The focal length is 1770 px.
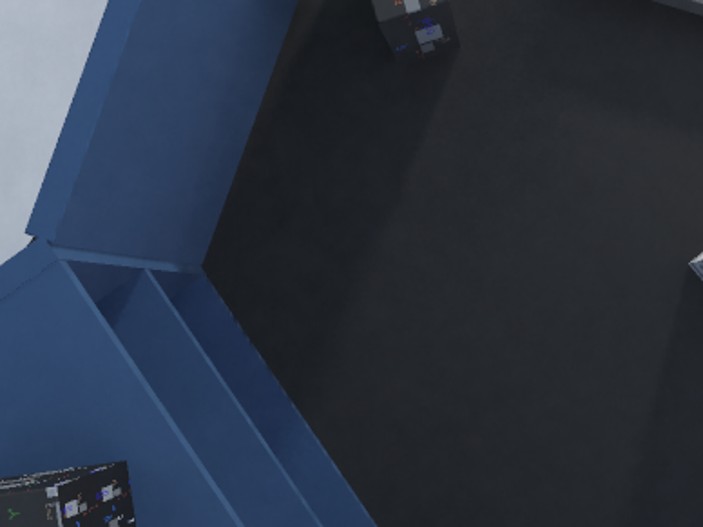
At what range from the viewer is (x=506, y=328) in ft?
3.668

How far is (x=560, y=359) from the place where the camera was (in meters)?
1.114

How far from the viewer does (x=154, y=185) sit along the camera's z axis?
3.040ft

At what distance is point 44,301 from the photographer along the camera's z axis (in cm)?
77.4

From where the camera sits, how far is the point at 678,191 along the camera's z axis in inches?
43.70

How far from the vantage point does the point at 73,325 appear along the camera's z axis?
0.773m
